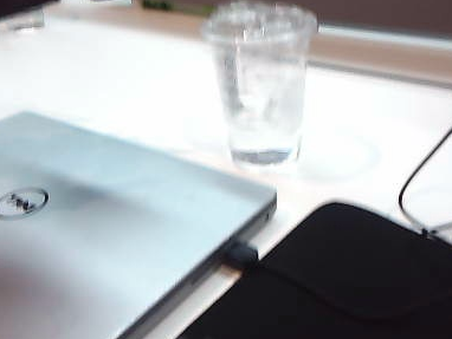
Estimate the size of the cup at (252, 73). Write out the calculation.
Real size: about 13.7 cm
Endpoints: (239, 161), (264, 2)
Size in the image = sqrt((264 - 239)^2 + (161 - 2)^2) = 161 px
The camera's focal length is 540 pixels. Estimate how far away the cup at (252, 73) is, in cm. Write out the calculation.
Distance from the camera = focal length * real size / size in the image = 540 * 13.7 / 161 = 46.0 cm
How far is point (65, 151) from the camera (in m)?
0.474
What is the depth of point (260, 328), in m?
0.295
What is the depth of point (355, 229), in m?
0.370
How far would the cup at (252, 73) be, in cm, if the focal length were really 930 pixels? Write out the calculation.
Distance from the camera = focal length * real size / size in the image = 930 * 13.7 / 161 = 79.1 cm
